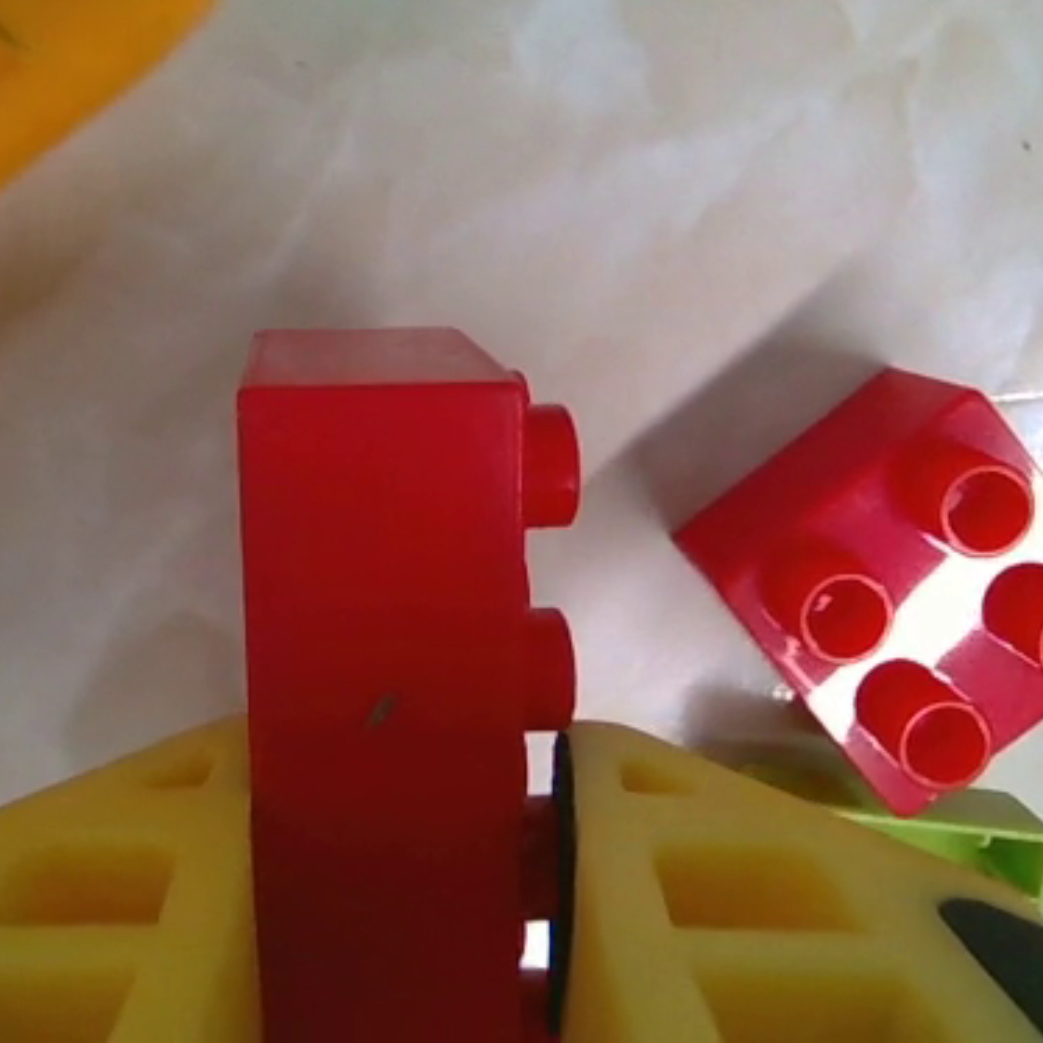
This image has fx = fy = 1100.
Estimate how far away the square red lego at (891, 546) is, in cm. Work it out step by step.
Actual size ~ 3.6 cm
Opposite edges: (803, 433), (1033, 728)
Size in the image = sqrt((1033 - 803)**2 + (728 - 433)**2) = 374 px
Distance = focal length * actual size / size in the image = 1100 * 3.6 / 374 = 10.6 cm
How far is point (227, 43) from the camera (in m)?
0.118
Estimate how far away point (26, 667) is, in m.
0.127
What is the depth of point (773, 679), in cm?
12.7
